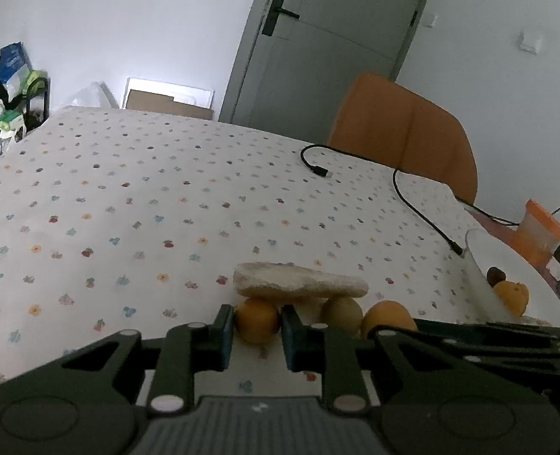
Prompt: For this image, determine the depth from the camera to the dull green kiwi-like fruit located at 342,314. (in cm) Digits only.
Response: 17.1

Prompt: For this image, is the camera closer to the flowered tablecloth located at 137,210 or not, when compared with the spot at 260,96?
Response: Yes

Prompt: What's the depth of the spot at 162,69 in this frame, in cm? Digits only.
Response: 134.7

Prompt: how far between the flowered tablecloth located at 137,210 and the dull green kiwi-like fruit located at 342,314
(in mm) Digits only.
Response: 162

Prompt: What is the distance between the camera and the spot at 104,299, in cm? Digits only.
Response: 14.7

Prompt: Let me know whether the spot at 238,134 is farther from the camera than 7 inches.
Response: Yes

